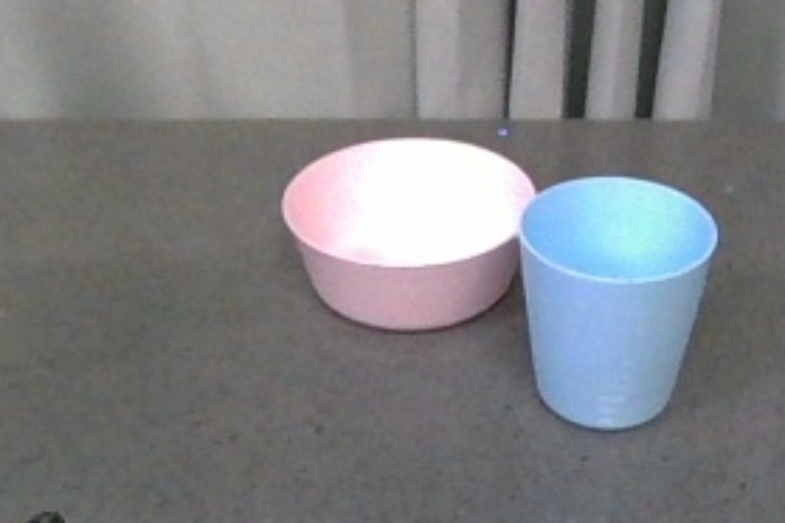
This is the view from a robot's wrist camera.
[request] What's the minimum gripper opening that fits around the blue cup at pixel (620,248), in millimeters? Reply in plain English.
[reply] A gripper closing on the blue cup at pixel (620,248) needs an opening of about 66 millimeters.
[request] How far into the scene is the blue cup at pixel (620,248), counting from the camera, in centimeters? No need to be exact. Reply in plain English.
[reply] The distance from the camera to the blue cup at pixel (620,248) is 48 centimeters.
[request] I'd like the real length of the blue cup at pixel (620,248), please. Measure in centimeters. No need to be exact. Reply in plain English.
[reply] The object referred to as the blue cup at pixel (620,248) is roughly 10 centimeters long.
